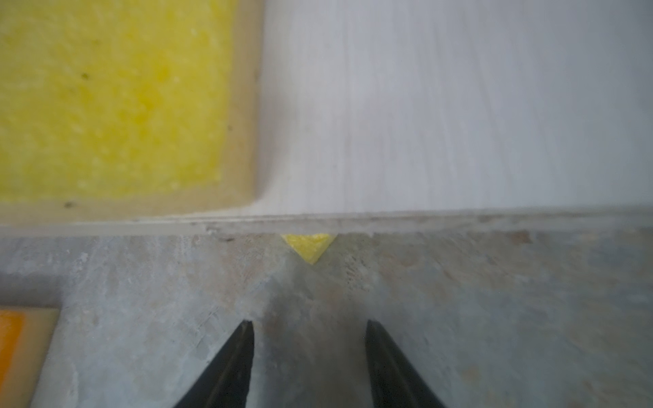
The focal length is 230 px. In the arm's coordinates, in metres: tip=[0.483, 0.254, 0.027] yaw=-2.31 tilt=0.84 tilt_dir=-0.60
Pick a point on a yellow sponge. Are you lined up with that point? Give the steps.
Yellow sponge: at (309, 245)
Where the gripper would land if lowered straight down: (310, 331)
Error right in the picture ≈ 0.001 m
Error up in the picture ≈ 0.035 m
Picture right, in the arm's axes = (cos(yaw), sin(yaw)) = (cos(-2.31), sin(-2.31)) = (-0.674, -0.739)
Picture up, in the arm's axes = (-sin(yaw), cos(yaw)) = (0.739, -0.674)
Move = error right × picture right + error up × picture up = 0.001 × (-0.674, -0.739) + 0.035 × (0.739, -0.674) = (0.025, -0.024) m
Target = tip + move = (0.483, 0.254) + (0.025, -0.024) = (0.508, 0.230) m
Length of the move = √(0.025² + (-0.024)²) = 0.035 m
Lined up (within 0.02 m)? 0.035 ≥ 0.02, so no
